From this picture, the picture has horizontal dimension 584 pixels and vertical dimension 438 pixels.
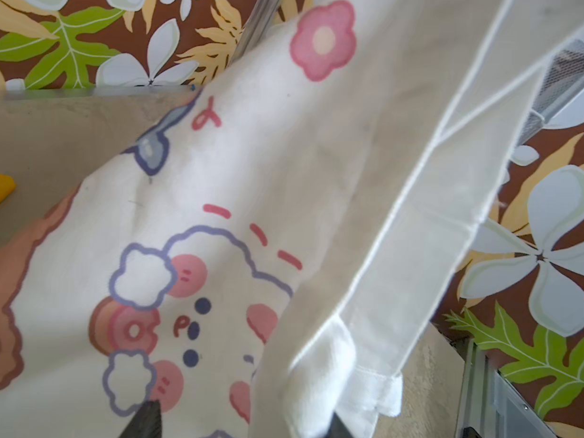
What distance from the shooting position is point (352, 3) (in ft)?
0.378

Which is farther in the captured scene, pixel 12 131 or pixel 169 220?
pixel 12 131

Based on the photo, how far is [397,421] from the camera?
1.456ft

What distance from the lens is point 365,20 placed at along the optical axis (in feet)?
0.379

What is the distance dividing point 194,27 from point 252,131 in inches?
22.19

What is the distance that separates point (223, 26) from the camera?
25.44 inches

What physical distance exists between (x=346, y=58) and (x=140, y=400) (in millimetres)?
165

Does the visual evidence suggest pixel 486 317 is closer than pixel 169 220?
No

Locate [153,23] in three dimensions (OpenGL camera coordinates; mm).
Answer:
(-230, 300, -510)

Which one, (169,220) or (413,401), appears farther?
(413,401)

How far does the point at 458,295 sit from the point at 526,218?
0.177 meters

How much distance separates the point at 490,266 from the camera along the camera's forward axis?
2.098 feet

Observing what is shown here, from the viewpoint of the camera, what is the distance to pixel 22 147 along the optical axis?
1.091 feet

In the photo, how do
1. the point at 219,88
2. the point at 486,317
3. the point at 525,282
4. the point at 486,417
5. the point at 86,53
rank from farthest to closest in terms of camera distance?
the point at 486,317
the point at 525,282
the point at 486,417
the point at 86,53
the point at 219,88

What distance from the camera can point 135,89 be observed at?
554 mm

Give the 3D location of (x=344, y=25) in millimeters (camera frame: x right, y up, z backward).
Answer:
(16, 61, -118)

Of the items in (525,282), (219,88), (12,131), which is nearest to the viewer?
(219,88)

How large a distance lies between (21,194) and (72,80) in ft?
0.795

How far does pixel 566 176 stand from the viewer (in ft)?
1.822

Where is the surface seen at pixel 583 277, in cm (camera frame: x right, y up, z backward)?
(44.5, -9.0, -58.1)

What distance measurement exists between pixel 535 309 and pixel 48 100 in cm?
83.8

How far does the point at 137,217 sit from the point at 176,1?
51.4 centimetres

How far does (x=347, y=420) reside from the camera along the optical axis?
4.44 inches
